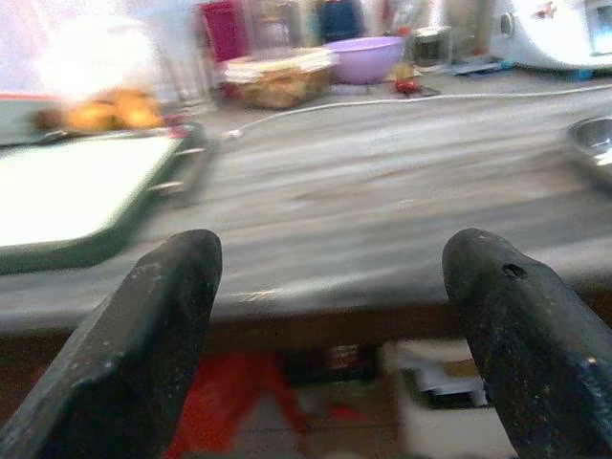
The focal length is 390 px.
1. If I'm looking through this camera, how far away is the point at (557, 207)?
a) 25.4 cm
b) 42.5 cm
a
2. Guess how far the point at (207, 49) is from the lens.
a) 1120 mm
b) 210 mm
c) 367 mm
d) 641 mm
d
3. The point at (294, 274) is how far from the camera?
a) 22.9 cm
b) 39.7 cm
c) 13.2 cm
a
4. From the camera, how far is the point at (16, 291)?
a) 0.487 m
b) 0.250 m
b
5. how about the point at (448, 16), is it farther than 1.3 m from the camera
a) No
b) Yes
a
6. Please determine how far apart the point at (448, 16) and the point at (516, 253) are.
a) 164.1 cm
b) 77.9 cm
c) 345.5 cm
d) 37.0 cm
b
